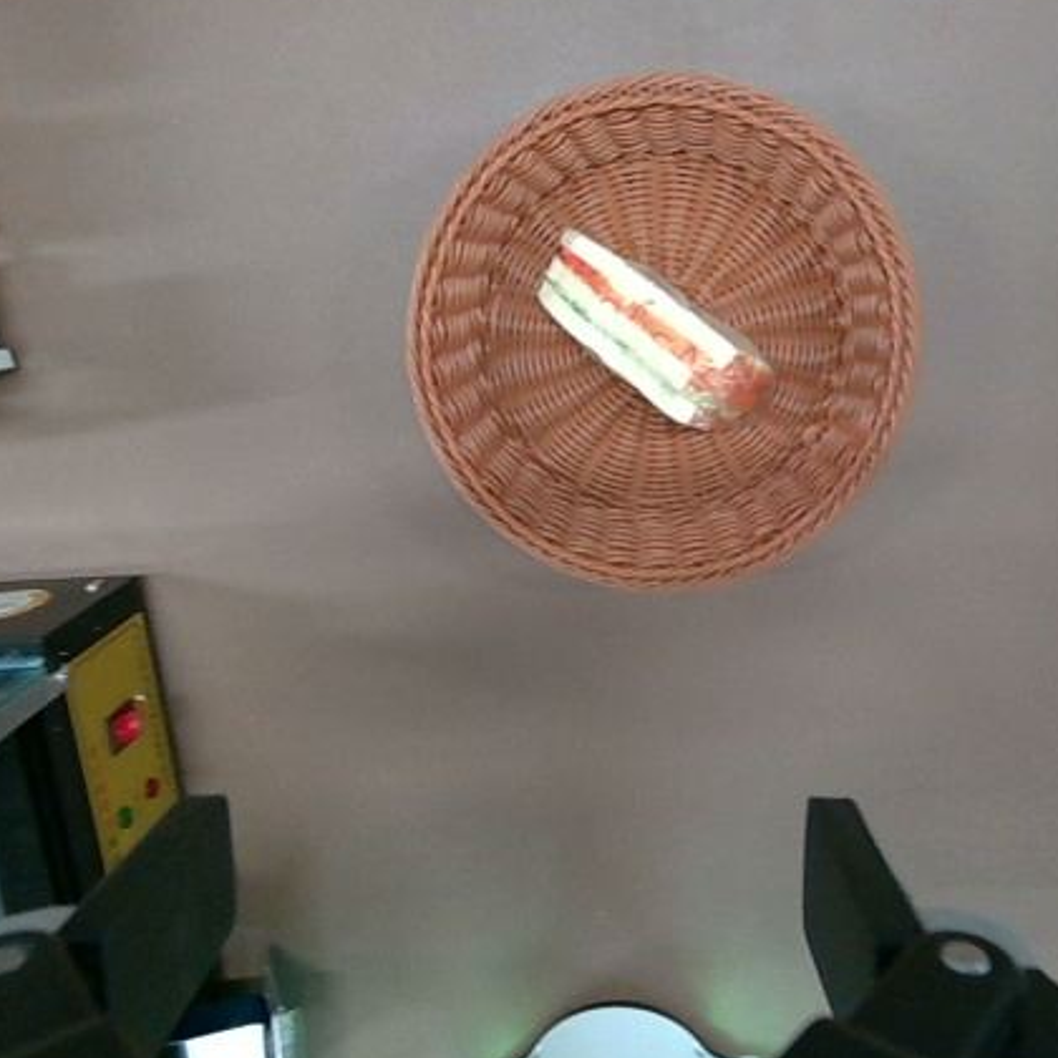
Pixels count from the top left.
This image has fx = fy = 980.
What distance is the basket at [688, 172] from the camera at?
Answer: 22.7 inches.
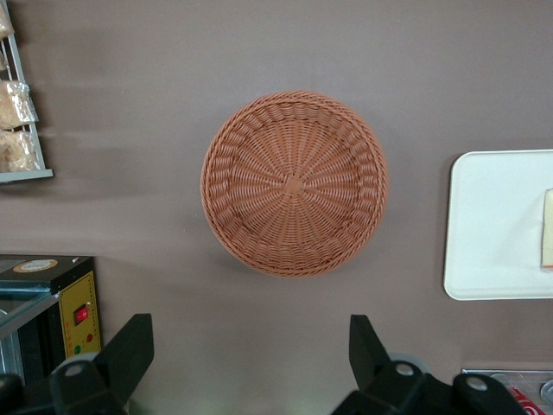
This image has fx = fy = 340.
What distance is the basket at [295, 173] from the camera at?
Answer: 22.1 inches.
